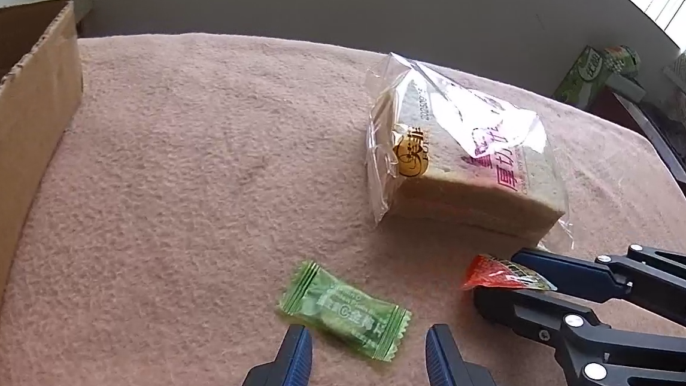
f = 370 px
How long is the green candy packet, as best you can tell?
~48 millimeters
